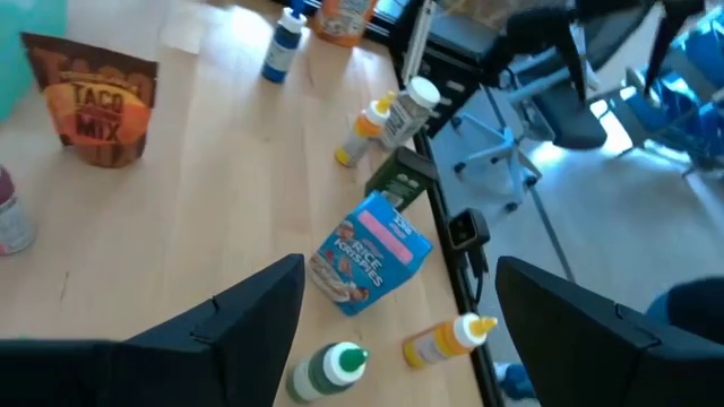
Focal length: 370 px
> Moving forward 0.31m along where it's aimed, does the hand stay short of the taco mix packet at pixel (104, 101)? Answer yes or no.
No.
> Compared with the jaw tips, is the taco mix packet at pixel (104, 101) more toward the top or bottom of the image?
Top.
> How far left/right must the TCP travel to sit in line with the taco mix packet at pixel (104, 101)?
Left by 0.221m.
